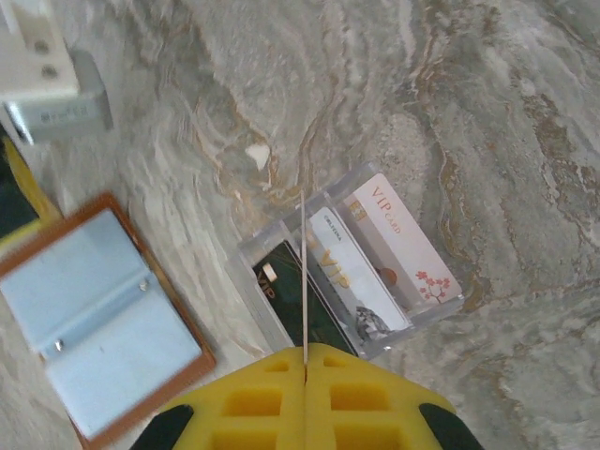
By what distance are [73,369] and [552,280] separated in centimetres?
35.3

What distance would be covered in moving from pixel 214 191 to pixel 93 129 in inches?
4.45

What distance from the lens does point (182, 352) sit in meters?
0.253

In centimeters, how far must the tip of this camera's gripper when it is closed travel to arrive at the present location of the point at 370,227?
14.9

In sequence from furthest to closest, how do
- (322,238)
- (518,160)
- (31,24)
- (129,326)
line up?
(518,160), (129,326), (322,238), (31,24)

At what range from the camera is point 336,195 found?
23.8cm

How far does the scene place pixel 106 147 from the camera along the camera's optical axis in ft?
0.968

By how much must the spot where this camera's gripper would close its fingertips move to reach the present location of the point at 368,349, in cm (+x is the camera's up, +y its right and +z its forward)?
(-3.9, 4.0, 12.6)

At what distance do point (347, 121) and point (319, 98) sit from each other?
0.031 m

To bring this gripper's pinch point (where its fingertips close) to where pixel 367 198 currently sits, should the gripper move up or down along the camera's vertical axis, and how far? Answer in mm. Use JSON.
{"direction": "up", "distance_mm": 52}

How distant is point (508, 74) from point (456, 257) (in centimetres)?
16.7

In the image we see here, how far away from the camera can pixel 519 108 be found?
0.997 ft

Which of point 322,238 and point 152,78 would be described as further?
point 152,78

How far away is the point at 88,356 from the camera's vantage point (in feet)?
0.817

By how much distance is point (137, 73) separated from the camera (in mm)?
308

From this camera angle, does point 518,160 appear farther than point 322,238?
Yes

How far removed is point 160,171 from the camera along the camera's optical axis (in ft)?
0.956

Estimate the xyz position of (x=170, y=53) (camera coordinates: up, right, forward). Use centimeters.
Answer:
(14.7, -11.2, 31.1)

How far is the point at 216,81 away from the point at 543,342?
0.328 m

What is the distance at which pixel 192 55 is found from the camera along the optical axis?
1.021 ft

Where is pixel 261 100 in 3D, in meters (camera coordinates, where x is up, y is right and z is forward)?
(0.104, -0.033, 0.304)

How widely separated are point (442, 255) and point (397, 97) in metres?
0.135

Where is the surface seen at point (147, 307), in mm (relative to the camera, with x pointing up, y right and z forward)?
(-58, -108, 256)

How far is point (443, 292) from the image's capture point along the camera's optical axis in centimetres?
21.2

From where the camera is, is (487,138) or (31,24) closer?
(31,24)

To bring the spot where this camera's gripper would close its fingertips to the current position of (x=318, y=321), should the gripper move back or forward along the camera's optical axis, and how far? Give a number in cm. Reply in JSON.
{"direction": "forward", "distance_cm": 13.9}

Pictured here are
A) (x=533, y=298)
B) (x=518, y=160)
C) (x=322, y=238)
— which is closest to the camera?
(x=322, y=238)
